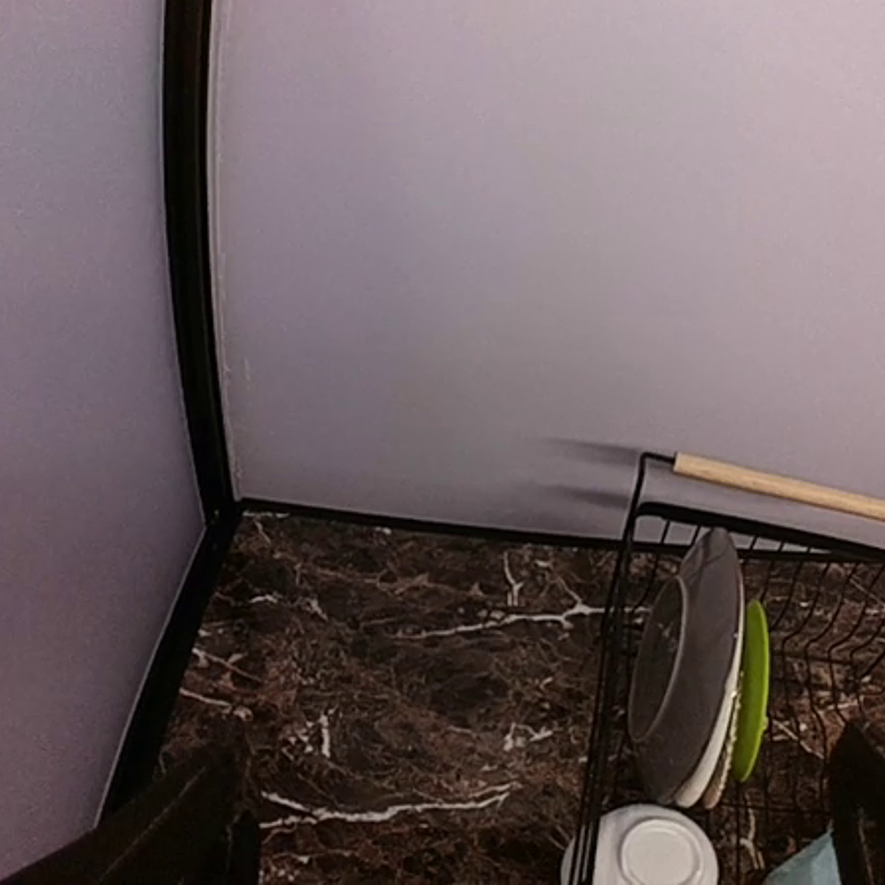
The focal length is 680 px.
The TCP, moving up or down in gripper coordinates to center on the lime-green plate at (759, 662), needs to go 25.5 centimetres down.
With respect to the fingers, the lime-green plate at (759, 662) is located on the right.
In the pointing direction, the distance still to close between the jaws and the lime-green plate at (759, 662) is 27.1 centimetres.
